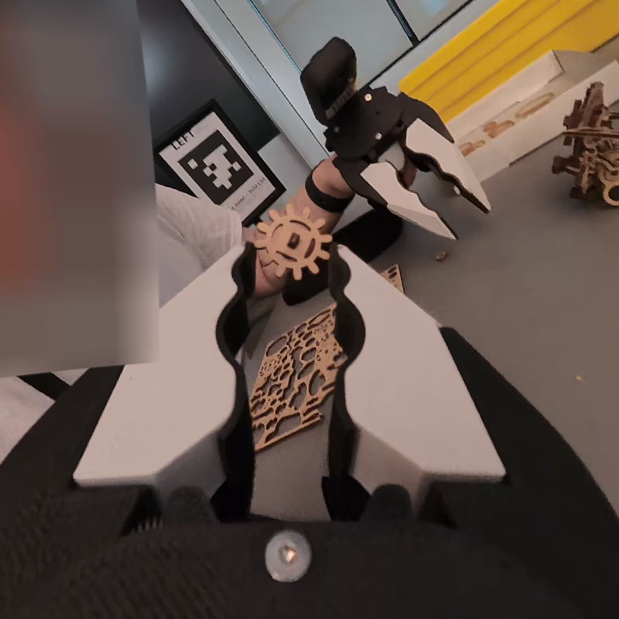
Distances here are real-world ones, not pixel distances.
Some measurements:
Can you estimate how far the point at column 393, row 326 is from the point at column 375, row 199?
277 millimeters.
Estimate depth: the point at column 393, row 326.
96 millimeters.
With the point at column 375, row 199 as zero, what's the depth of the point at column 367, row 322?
-253 millimeters.
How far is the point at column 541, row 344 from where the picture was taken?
227 millimeters.
